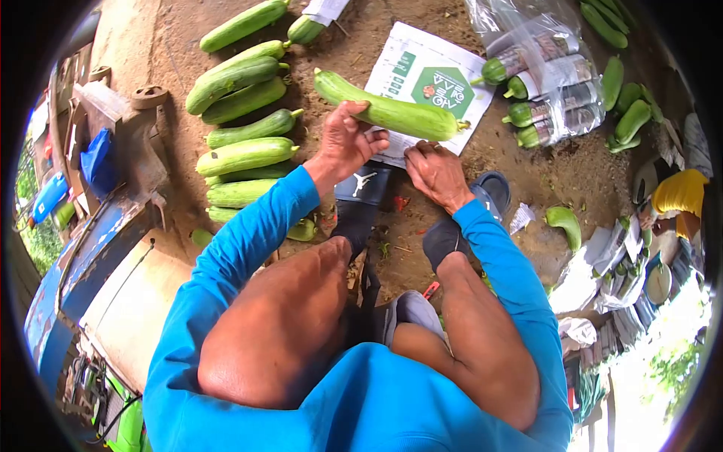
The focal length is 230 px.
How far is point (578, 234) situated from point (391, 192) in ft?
1.83

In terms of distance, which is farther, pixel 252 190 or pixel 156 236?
pixel 156 236

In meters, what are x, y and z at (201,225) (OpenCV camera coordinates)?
(-0.606, -0.041, 0.692)

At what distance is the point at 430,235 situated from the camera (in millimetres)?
533

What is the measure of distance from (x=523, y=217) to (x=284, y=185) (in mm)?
556

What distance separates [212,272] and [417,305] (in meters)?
0.42

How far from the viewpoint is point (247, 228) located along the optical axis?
0.28m

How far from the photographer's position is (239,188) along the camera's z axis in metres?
0.45

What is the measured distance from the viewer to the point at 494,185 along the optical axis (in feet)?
1.41

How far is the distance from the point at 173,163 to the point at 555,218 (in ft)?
3.75

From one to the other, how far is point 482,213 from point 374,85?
12.32 inches

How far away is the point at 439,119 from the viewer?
0.29 metres

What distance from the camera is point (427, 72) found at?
1.138 ft

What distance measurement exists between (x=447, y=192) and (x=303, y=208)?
9.54 inches

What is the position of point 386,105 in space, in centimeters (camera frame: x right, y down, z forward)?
(2.9, -19.1, 29.9)

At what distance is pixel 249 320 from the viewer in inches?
5.92

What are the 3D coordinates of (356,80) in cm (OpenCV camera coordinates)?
(-2.0, -30.5, 37.8)

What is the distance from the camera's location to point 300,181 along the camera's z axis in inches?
12.56

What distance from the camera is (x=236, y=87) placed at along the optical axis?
1.029 feet
